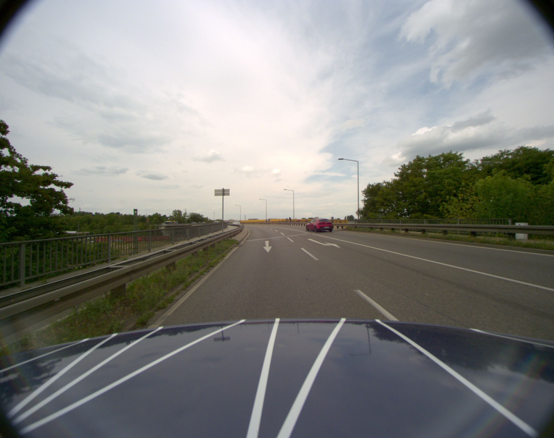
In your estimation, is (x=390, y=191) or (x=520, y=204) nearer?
(x=520, y=204)

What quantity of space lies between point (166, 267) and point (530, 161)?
31088 mm

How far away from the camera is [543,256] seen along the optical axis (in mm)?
5766

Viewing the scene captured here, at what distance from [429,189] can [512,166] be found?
8803 mm

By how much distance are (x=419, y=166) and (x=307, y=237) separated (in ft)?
55.7

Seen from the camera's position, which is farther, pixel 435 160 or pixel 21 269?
pixel 435 160

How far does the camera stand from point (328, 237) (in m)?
12.7

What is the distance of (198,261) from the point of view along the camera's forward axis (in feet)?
23.6

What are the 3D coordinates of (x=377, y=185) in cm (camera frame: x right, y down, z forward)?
(1225, -438, 2409)

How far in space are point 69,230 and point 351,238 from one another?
13.8 meters

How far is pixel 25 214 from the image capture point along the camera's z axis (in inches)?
287

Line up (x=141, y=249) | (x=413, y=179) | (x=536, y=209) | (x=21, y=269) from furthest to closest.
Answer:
1. (x=413, y=179)
2. (x=536, y=209)
3. (x=141, y=249)
4. (x=21, y=269)

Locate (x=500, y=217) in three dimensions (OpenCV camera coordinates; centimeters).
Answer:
(1171, -21, 1023)

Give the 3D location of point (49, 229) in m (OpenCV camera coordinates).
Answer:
(-8.14, 0.28, 6.91)

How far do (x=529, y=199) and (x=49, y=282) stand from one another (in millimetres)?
21490

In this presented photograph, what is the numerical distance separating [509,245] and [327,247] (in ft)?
21.0

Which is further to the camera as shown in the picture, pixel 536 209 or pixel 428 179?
pixel 428 179

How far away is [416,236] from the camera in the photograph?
11.1 metres

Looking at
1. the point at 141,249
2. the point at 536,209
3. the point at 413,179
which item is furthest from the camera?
the point at 413,179

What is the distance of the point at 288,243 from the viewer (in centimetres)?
1069

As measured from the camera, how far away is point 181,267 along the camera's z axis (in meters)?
6.13

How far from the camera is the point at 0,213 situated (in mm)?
6583

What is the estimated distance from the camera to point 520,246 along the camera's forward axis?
675 cm
